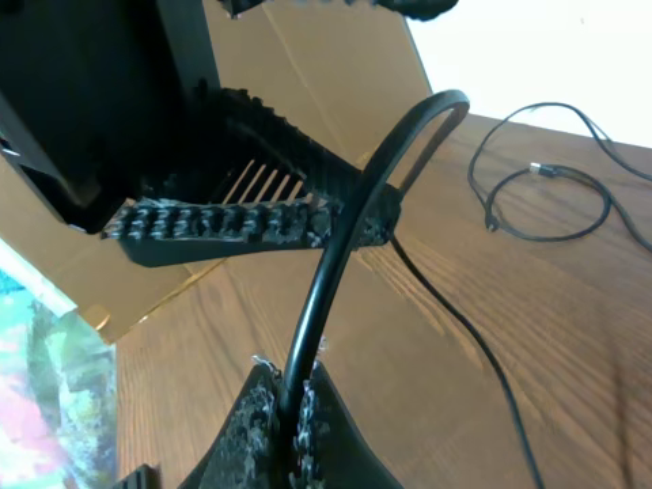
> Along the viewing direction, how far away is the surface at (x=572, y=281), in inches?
19.2
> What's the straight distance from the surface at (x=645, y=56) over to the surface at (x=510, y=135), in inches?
9.1
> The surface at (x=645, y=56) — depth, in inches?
20.2
